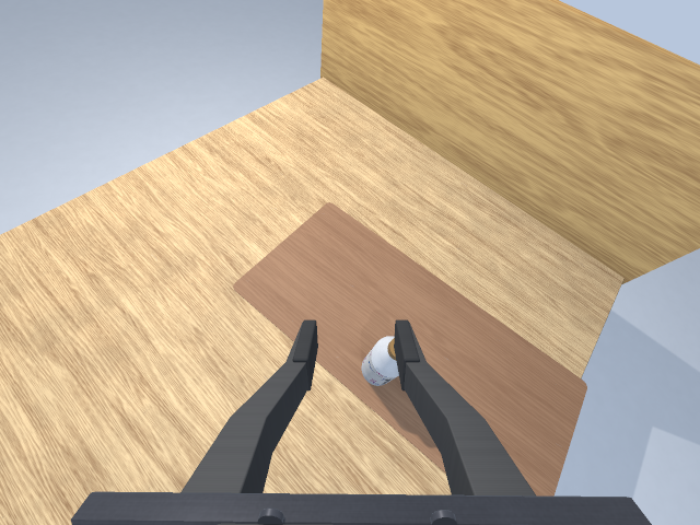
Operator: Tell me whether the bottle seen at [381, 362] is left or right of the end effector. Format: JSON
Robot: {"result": "right"}
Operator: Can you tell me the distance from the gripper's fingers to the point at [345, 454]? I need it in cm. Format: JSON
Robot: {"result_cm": 42.2}
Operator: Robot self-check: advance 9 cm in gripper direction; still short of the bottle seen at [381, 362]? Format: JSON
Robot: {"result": true}
